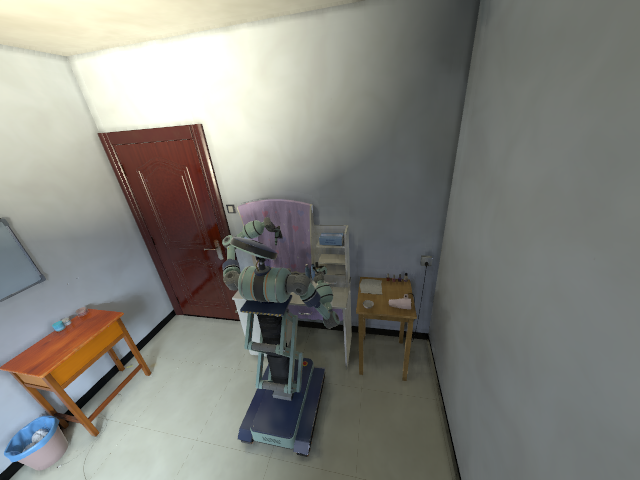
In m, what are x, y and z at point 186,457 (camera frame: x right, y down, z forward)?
(-0.952, 1.551, 1.762)

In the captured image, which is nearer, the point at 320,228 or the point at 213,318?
the point at 320,228

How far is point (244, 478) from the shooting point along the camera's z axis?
1.63m

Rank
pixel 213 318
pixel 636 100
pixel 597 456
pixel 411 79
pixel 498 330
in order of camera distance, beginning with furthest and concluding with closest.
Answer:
pixel 213 318 → pixel 411 79 → pixel 498 330 → pixel 597 456 → pixel 636 100

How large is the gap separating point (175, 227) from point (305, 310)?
160.2 cm

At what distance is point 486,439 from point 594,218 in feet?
3.77

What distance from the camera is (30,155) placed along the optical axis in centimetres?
179.9

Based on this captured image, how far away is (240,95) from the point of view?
1.85 m

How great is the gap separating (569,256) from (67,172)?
3.12m

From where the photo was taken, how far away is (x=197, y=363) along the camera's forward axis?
8.085 ft

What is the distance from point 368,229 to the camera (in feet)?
6.93

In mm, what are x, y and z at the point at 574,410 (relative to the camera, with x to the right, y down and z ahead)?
(688, 461, 668)

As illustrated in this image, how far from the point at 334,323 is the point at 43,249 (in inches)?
89.20

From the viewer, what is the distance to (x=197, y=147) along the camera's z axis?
81.80 inches

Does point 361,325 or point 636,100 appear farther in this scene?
point 361,325

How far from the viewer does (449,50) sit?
1.49m

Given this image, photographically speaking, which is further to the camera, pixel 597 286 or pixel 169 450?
pixel 169 450

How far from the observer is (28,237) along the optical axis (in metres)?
1.80

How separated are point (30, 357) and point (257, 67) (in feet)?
8.43

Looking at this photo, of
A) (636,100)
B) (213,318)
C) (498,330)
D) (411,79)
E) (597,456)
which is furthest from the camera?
(213,318)

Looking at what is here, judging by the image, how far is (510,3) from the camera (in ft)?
3.44

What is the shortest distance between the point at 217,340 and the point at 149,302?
89.0cm

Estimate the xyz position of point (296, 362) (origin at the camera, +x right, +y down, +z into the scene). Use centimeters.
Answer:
(-20.6, 107.2, 216.3)
